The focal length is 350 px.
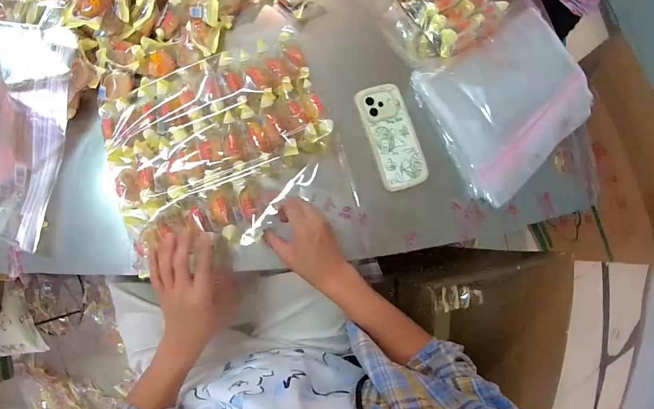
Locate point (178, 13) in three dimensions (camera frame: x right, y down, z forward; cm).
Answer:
(-24.0, -32.6, 49.9)

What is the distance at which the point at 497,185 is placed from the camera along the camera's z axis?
0.559 metres

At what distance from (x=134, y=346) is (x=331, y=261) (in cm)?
39.9

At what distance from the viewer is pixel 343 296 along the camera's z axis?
1.529 feet

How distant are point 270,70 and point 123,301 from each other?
18.77 inches

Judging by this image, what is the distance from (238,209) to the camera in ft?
1.558

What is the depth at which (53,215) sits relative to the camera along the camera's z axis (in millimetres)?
496

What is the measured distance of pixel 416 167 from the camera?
56.0 centimetres

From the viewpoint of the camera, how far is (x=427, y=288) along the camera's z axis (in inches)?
38.33

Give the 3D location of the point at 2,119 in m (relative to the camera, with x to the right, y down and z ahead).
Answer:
(-0.540, -0.135, 0.397)

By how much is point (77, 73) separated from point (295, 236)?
435mm

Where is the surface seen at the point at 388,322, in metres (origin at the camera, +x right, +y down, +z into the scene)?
(0.087, 0.155, 0.451)

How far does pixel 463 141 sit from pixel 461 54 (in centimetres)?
16.7

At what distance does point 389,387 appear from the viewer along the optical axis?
11.66 inches

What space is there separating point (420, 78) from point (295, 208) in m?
0.318

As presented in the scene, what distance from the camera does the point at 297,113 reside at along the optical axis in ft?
1.615

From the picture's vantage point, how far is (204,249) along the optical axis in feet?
1.420
